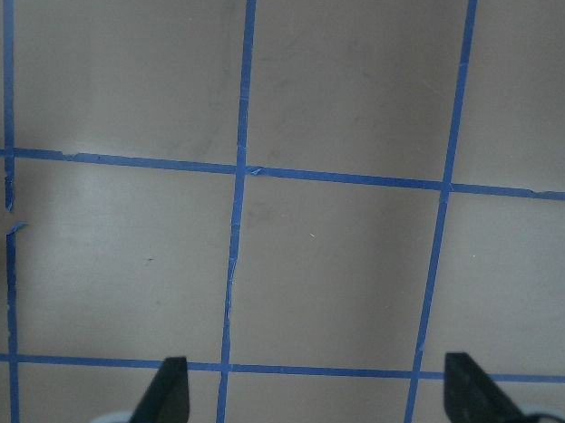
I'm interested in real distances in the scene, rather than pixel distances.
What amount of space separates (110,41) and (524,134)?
18.23 inches

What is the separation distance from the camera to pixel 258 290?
19.26 inches

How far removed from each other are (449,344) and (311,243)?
219 mm

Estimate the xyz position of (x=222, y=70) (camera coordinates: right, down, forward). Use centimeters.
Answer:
(-6.3, -14.9, 44.3)

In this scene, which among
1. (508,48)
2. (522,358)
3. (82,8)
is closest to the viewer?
(82,8)

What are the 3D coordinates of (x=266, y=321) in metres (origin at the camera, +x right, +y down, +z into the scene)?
(-0.019, 0.130, 0.497)

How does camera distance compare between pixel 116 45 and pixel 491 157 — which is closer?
pixel 116 45

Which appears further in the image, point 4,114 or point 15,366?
point 15,366

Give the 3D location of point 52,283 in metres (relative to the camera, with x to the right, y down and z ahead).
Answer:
(-0.258, 0.080, 0.469)

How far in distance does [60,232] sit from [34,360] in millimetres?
159

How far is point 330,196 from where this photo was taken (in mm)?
476

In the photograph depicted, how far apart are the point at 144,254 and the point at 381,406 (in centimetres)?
34.6

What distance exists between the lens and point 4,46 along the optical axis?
1.389 ft

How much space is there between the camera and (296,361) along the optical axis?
1.670 feet

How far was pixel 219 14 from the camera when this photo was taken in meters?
0.43

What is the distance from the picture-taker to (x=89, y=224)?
0.46 metres

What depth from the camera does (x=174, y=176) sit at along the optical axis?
459 millimetres

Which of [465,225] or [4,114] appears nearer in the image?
[4,114]

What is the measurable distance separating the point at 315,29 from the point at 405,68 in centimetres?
10.7

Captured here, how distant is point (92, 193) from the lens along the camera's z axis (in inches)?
17.92

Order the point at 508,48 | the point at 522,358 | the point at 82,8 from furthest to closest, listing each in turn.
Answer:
the point at 522,358 → the point at 508,48 → the point at 82,8

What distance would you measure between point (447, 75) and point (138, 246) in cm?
39.0

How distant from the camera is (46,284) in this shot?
46.9 cm
